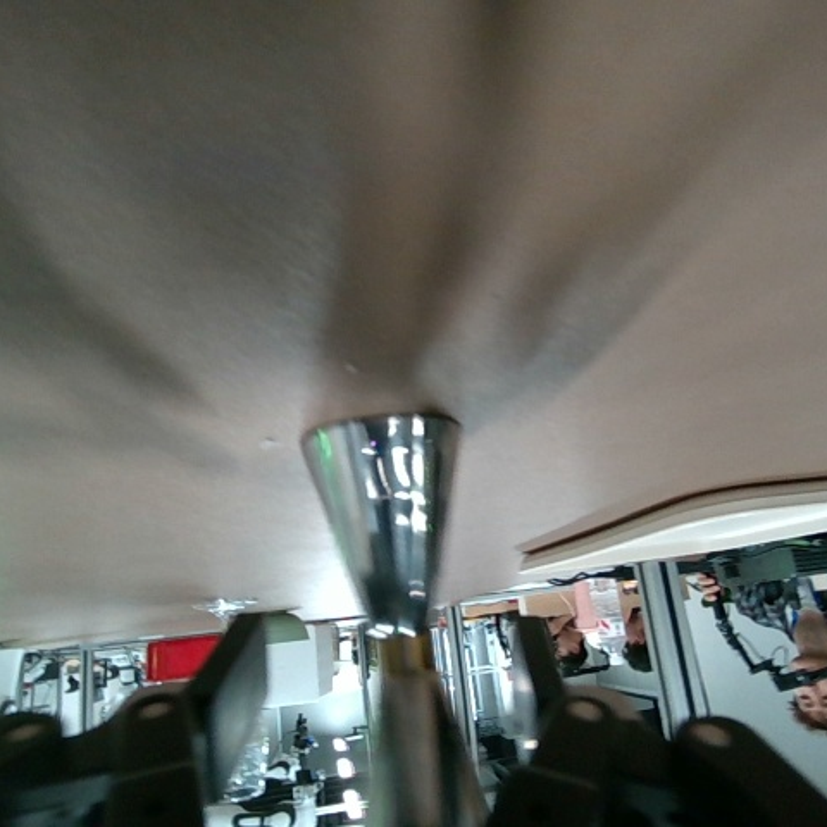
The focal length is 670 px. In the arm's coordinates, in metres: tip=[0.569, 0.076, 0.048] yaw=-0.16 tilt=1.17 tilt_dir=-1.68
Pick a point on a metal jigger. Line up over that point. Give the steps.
Metal jigger: pixel (385, 517)
Where the gripper would land: (361, 450)
Offset right in the picture ≈ 0.006 m
Offset up in the picture ≈ 0.025 m (measured parallel to the ground, though from here the point appears below the landing spot)
Picture right, in the arm's axes = (cos(yaw), sin(yaw)) = (cos(-0.16), sin(-0.16)) = (0.987, -0.159)
Picture up, in the arm's axes = (-sin(yaw), cos(yaw)) = (0.159, 0.987)
Move = offset right · picture right + offset up · picture up = 0.006 · (0.987, -0.159) + 0.025 · (0.159, 0.987) = (0.010, 0.024) m
New position = tip + move = (0.569, 0.076) + (0.010, 0.024) = (0.579, 0.100) m
Length of the move = √(0.010² + 0.024²) = 0.026 m
Lined up to begin with (within 0.02 m)? 0.026 ≥ 0.02, so no
